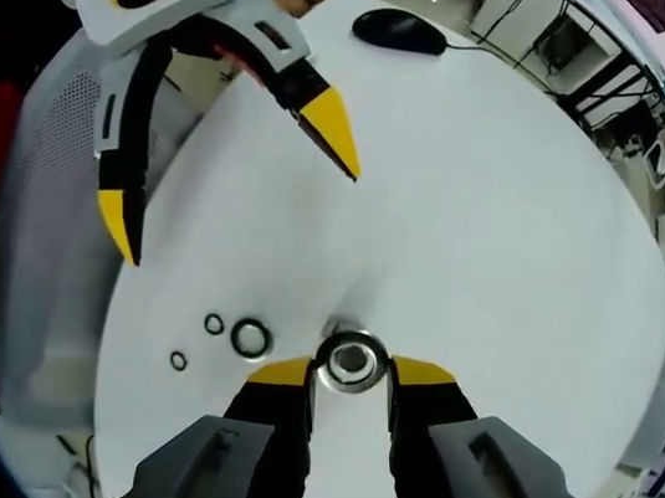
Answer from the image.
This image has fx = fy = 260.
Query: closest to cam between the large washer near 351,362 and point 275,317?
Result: The large washer near 351,362.
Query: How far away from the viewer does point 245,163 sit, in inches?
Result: About 8.2 in.
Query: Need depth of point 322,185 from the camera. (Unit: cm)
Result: About 20.9 cm.
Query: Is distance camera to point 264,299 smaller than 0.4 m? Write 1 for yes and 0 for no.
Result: 1
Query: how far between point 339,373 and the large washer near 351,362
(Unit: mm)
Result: About 9 mm.
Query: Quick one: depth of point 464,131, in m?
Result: About 0.221 m.
